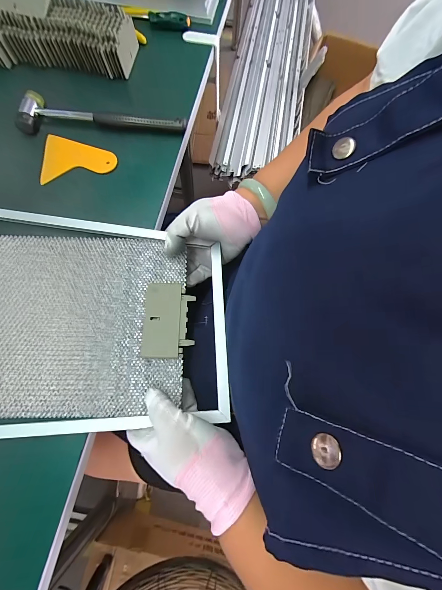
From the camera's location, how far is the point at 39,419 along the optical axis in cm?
27.5

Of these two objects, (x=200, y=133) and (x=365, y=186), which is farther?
(x=200, y=133)

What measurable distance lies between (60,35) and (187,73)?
316mm

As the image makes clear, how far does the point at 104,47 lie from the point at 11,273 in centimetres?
35.3

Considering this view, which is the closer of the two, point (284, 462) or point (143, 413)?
point (284, 462)

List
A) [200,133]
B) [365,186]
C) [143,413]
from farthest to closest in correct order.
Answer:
[200,133] > [143,413] > [365,186]

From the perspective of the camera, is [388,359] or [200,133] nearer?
[388,359]

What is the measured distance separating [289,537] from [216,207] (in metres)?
0.276

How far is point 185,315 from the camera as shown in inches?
12.54

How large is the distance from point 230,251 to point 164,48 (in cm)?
54.0

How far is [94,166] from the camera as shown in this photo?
0.374m

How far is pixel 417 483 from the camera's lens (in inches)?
4.07

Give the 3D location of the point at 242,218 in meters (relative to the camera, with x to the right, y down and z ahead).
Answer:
(0.024, -0.086, 0.307)

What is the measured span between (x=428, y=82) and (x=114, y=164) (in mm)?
357

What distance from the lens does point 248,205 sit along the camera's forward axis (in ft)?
1.010

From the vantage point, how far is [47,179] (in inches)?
14.39

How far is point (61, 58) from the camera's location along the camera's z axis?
41.4cm

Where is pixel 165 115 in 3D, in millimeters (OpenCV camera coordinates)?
(-160, -509, 764)

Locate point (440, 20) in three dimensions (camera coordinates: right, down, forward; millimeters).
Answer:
(144, -181, 176)

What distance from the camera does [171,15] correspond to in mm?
447

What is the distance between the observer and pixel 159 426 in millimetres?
244

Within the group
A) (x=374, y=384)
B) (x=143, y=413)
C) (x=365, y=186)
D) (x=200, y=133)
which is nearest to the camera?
(x=374, y=384)

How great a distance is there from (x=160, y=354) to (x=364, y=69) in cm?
110.6
